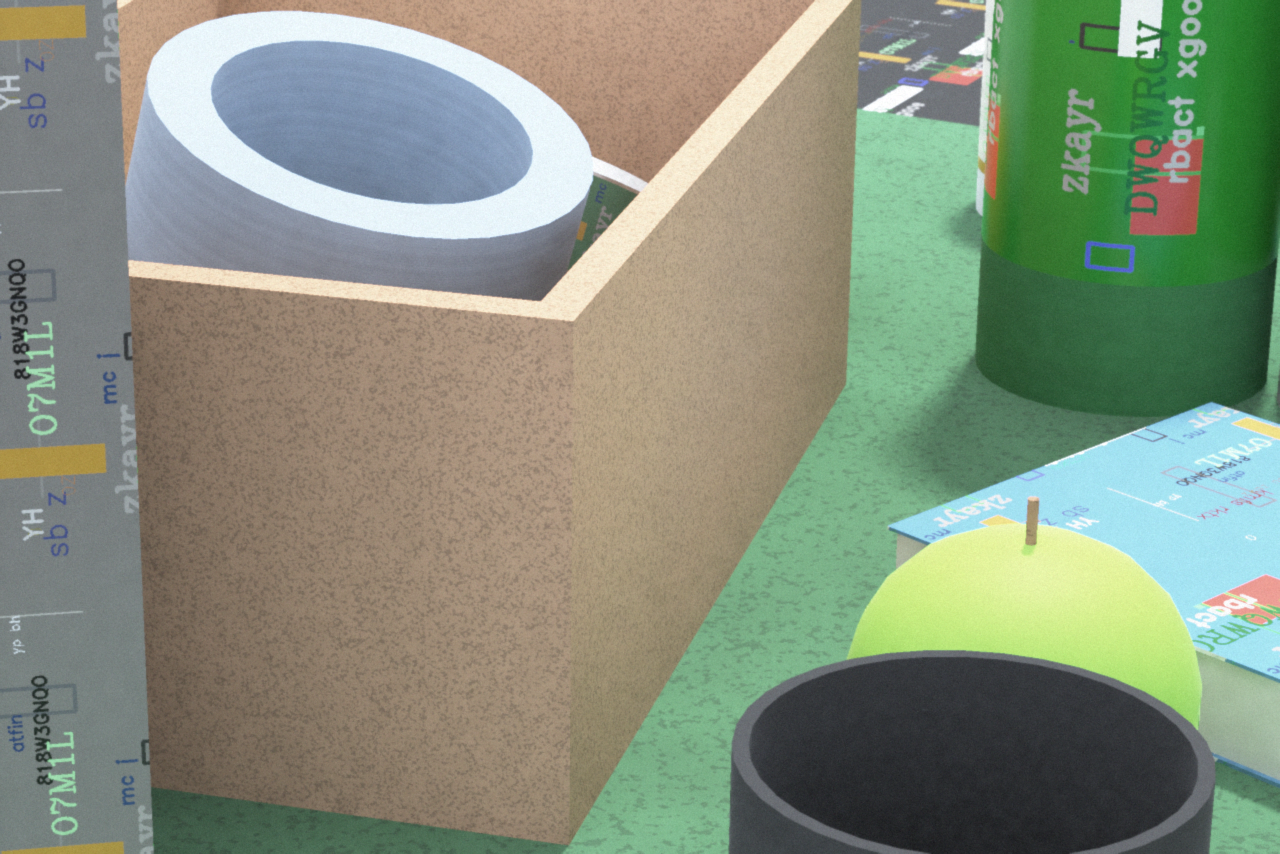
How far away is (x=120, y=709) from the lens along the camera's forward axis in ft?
2.146

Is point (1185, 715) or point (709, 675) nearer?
point (1185, 715)

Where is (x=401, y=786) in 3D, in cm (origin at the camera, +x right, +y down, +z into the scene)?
(-5.2, 7.8, 72.6)

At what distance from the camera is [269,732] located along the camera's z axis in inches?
28.74

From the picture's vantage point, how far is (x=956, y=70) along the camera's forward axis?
3.728 metres

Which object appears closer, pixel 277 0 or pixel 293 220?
pixel 293 220

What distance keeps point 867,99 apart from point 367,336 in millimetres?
2954

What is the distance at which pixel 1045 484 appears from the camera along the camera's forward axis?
849mm

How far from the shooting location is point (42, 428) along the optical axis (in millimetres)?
630

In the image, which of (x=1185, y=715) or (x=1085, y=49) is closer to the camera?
(x=1185, y=715)

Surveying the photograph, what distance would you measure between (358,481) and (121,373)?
0.085 metres

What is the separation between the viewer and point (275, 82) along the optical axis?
79.8 cm

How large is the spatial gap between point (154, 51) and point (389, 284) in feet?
0.773

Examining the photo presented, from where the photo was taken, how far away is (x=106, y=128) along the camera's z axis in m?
0.612

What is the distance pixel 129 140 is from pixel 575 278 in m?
0.267

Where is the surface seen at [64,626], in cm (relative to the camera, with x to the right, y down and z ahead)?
(-11.2, 3.9, 64.6)

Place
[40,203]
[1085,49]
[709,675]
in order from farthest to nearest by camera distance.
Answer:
[1085,49], [709,675], [40,203]

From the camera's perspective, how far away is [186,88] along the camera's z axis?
2.492ft

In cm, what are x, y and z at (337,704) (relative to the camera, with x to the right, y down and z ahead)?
(-6.6, 6.0, 72.3)

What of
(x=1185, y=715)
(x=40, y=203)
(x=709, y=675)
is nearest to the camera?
(x=40, y=203)

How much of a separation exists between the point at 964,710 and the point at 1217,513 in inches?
8.67

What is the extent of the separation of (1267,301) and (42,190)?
0.471 meters

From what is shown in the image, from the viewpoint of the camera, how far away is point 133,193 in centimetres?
76.2
